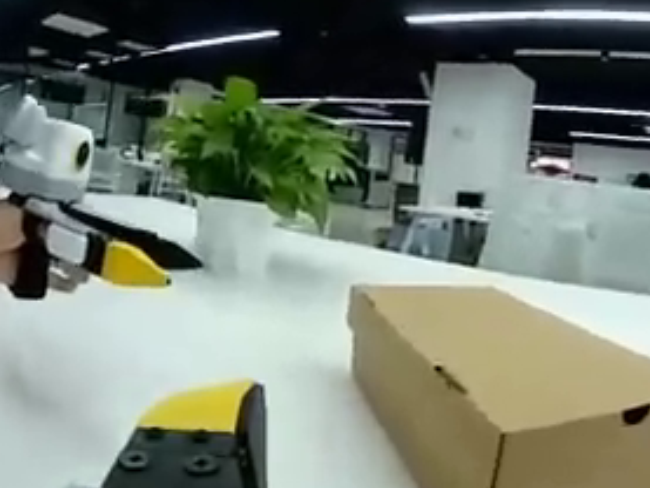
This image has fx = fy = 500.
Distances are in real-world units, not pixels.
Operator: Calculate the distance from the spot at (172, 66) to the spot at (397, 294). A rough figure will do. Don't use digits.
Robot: eighteen feet
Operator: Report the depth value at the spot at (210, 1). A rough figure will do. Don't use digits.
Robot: fourteen feet
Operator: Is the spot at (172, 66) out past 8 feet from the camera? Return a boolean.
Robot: true
